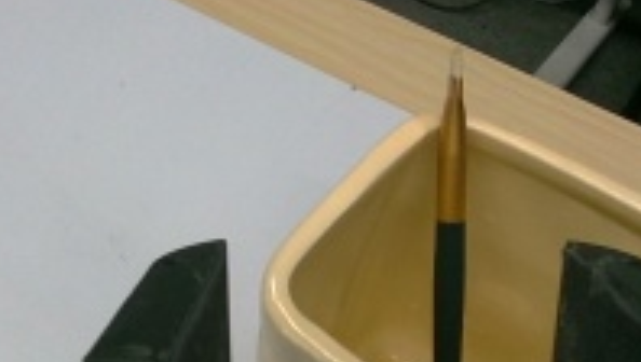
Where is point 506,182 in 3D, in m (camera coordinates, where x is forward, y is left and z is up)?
(0.181, -0.048, -0.001)

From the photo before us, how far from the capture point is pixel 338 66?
40.7cm

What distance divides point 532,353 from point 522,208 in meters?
0.057

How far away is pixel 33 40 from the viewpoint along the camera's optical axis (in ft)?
1.195

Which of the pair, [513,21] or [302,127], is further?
[513,21]

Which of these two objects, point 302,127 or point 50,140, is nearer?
point 50,140

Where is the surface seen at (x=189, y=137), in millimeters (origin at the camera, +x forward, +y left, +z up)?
(326, 60, 19)

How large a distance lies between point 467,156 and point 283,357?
7.6 centimetres

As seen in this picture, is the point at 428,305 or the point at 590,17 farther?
the point at 590,17

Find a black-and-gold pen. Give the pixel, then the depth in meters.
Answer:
(448, 266), 0.178 meters

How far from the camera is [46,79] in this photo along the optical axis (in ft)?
1.134

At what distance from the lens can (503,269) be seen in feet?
0.651

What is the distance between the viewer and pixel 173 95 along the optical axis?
346 mm

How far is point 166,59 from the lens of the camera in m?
0.364

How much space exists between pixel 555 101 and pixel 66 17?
27.1cm

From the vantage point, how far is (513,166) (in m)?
0.177

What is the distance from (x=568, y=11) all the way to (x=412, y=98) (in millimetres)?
1438

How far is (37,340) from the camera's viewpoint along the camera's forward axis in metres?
0.247
